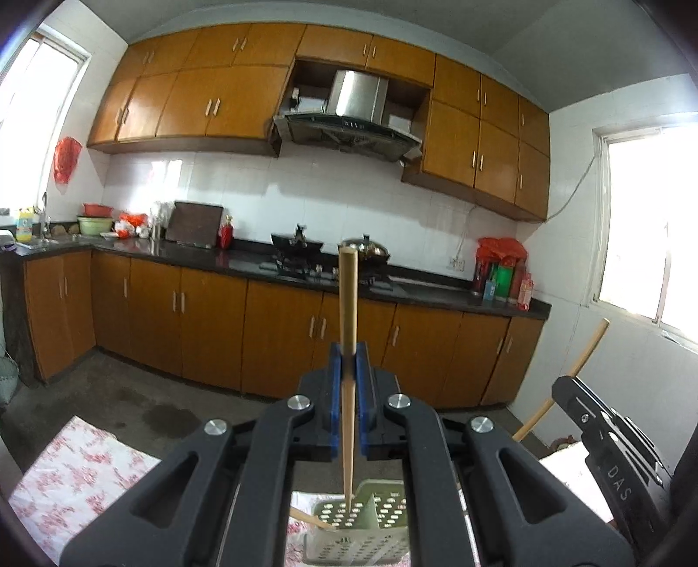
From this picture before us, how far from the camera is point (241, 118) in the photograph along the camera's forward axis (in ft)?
3.817

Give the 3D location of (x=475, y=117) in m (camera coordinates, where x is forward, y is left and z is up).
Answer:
(1.295, -0.799, 1.046)

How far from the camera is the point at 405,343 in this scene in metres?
1.304

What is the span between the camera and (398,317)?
127.2cm

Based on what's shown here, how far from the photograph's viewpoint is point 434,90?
1.242 m

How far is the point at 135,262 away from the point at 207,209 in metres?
0.609

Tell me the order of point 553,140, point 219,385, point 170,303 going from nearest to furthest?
point 170,303, point 219,385, point 553,140

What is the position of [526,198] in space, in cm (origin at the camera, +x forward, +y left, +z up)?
(143.0, -119.3, 57.5)

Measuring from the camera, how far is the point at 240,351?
1.218 m

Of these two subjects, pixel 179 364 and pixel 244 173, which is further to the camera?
pixel 244 173

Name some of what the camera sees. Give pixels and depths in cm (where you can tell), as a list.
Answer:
- holder (366, 530)
- chopstick (348, 349): 10.5 cm

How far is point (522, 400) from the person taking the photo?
1.443 meters

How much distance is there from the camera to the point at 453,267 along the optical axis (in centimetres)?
181.0

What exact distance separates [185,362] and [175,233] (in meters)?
0.847

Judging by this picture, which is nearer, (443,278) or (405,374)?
(405,374)

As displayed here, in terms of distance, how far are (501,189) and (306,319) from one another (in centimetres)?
138.5

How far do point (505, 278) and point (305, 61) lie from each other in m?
1.911

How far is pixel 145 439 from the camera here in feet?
2.475
